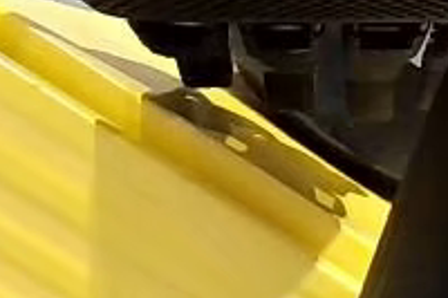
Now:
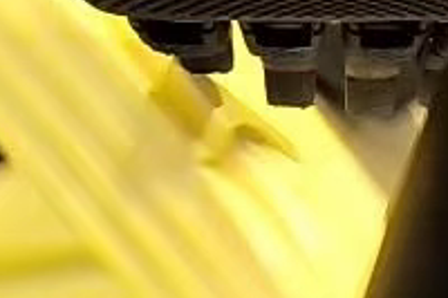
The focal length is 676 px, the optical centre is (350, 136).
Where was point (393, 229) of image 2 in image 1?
on the gripper
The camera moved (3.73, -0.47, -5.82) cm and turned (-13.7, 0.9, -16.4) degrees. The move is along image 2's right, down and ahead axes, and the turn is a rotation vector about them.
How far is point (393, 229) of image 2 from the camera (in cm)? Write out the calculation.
In image 1: it moves with the camera, so can't triangulate
Depth ≈ 7.7 cm
